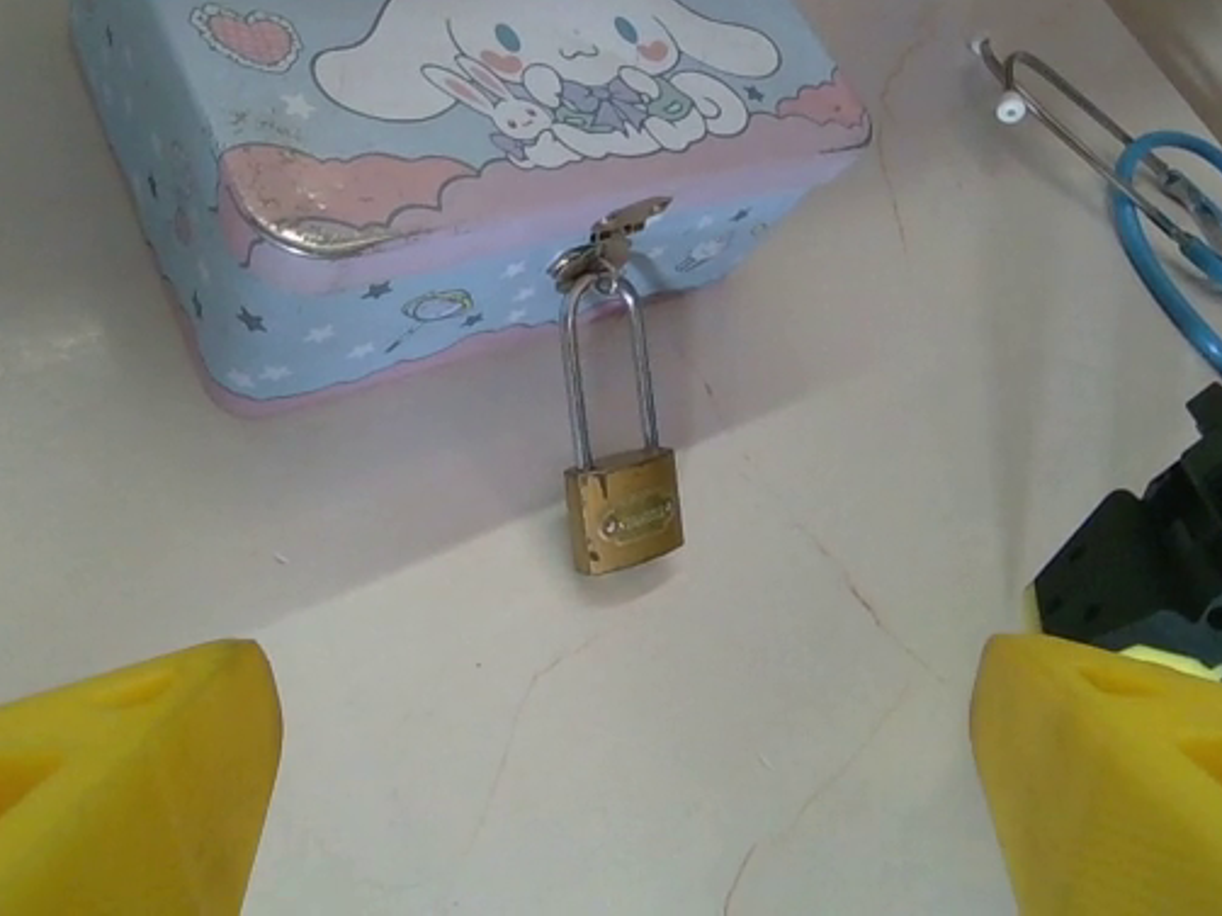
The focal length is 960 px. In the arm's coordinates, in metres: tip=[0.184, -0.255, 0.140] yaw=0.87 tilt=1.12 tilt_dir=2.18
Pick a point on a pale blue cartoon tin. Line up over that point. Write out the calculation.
Pale blue cartoon tin: at (399, 35)
Going straight down, the gripper lands at: (327, 836)
Error right in the image ≈ -0.026 m (measured in the arm's xy plane; from this camera angle, the point appears right of the landing spot)
Error up in the image ≈ 0.139 m
Image right, in the arm's axes = (cos(yaw), sin(yaw)) = (cos(0.87), sin(0.87)) = (0.645, 0.764)
Image up, in the arm's axes = (-sin(yaw), cos(yaw)) = (-0.764, 0.645)
Move = error right * image right + error up * image up = -0.026 * (0.645, 0.764) + 0.139 * (-0.764, 0.645) = (-0.123, 0.070) m
Goal = tip + move = (0.184, -0.255) + (-0.123, 0.070) = (0.061, -0.185) m
Distance to move = sqrt((-0.123)^2 + 0.070^2) = 0.142 m
Already lined up (within 0.02 m)? 0.142 >= 0.02, so no
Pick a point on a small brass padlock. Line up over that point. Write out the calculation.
Small brass padlock: at (620, 496)
Going straight down, the gripper lands at: (327, 836)
Error right in the image ≈ 0.055 m
Error up in the image ≈ 0.075 m
Image right, in the arm's axes = (cos(yaw), sin(yaw)) = (cos(0.87), sin(0.87)) = (0.645, 0.764)
Image up, in the arm's axes = (-sin(yaw), cos(yaw)) = (-0.764, 0.645)
Move = error right * image right + error up * image up = 0.055 * (0.645, 0.764) + 0.075 * (-0.764, 0.645) = (-0.022, 0.090) m
Goal = tip + move = (0.184, -0.255) + (-0.022, 0.090) = (0.162, -0.165) m
Distance to move = sqrt((-0.022)^2 + 0.090^2) = 0.093 m
Already lined up (within 0.02 m)? 0.093 >= 0.02, so no
